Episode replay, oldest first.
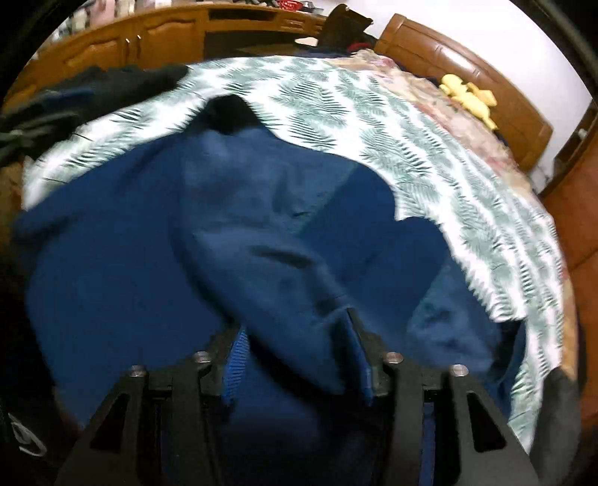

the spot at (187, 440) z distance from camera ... 41 millimetres
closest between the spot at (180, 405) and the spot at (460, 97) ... the spot at (180, 405)
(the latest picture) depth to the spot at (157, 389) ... 61 millimetres
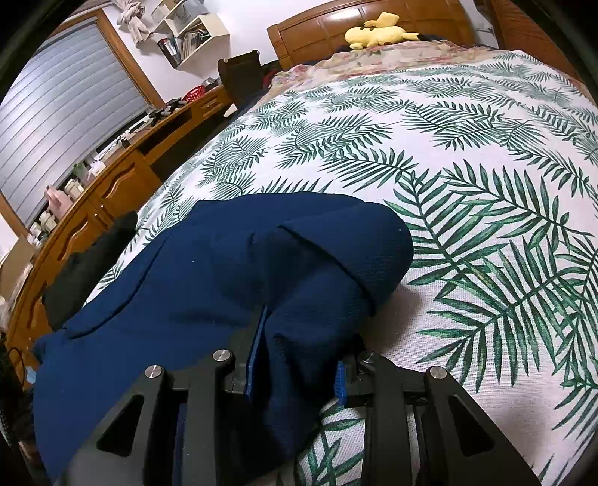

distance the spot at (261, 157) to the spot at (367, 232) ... 298 millimetres
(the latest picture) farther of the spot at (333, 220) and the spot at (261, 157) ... the spot at (261, 157)
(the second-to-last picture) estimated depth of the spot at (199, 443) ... 41 millimetres
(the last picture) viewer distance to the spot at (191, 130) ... 1252 millimetres
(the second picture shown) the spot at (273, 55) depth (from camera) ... 1266 millimetres
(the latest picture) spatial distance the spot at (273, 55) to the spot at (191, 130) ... 862 millimetres
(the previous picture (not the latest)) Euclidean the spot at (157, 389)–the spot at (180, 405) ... 16 millimetres
